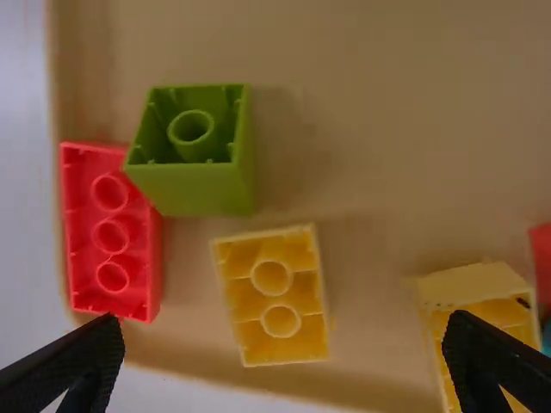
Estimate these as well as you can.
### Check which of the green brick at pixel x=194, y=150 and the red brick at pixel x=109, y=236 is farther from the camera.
The red brick, by depth.

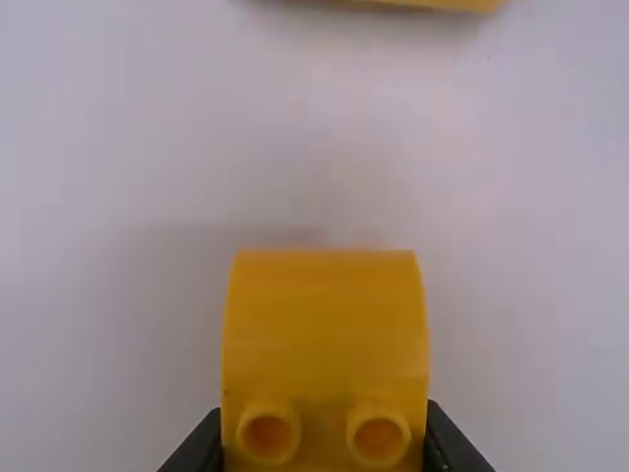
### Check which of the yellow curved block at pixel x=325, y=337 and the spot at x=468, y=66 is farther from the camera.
The spot at x=468, y=66, by depth.

